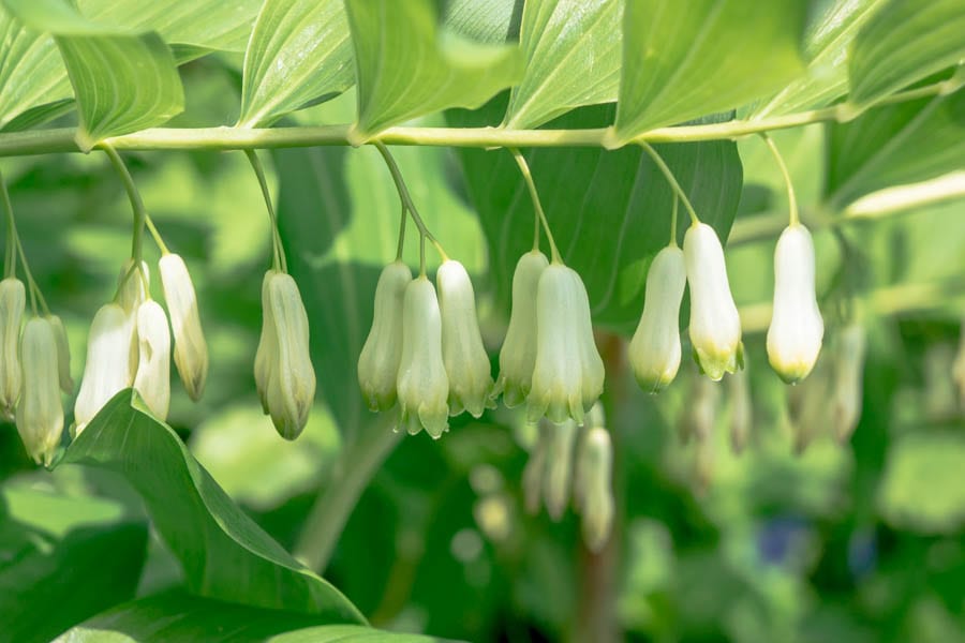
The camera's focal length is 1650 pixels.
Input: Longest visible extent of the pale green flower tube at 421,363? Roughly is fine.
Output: 2 centimeters
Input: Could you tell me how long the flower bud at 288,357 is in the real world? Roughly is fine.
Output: 2 centimeters
